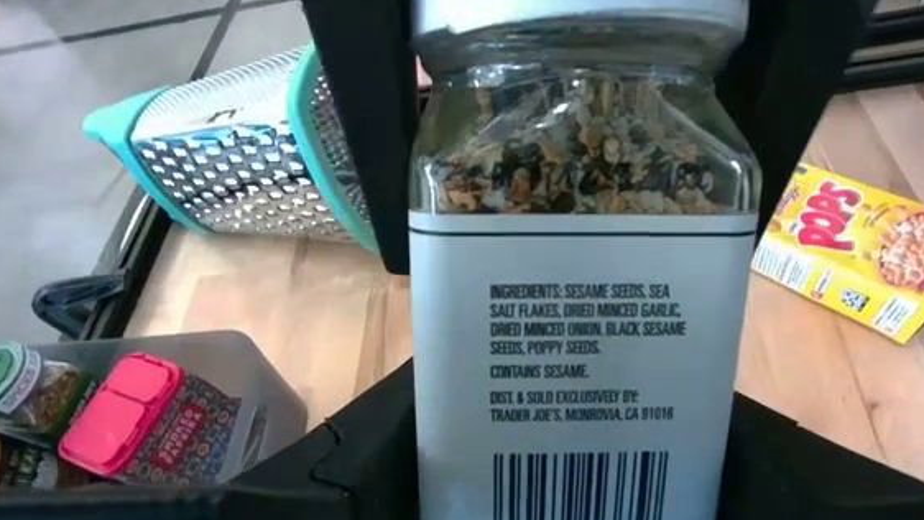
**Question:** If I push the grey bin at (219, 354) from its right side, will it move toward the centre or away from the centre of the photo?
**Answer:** away from the centre

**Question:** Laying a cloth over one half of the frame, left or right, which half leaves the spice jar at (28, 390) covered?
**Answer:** left

